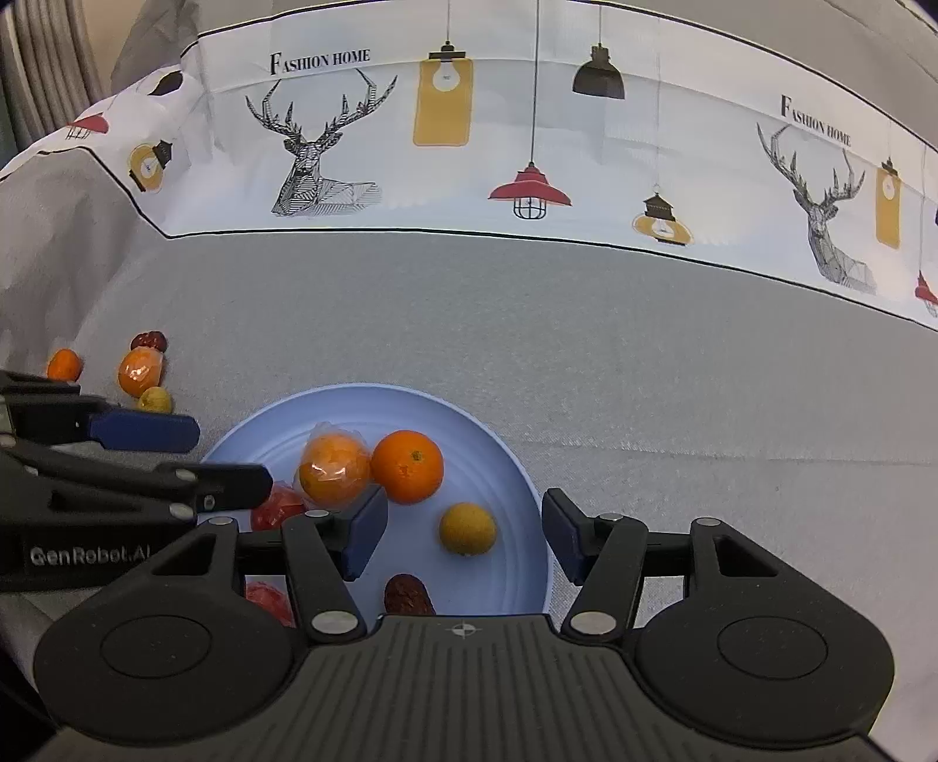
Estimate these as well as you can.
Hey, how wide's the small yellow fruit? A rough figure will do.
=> 3 centimeters
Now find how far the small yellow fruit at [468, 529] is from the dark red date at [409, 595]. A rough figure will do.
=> 4 centimeters
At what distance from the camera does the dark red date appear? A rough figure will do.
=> 18 centimeters
